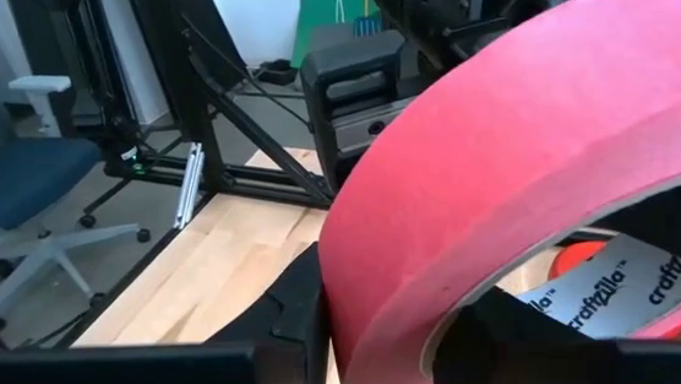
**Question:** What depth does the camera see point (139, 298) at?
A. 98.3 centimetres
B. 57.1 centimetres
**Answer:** B

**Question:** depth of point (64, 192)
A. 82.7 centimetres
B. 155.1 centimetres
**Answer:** B

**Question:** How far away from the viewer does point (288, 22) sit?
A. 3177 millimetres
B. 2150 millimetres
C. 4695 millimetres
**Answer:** A

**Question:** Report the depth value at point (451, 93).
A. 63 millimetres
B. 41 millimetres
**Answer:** A

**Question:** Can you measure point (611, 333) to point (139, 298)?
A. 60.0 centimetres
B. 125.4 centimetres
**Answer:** A

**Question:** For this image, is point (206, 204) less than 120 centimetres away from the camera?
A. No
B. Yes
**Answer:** B

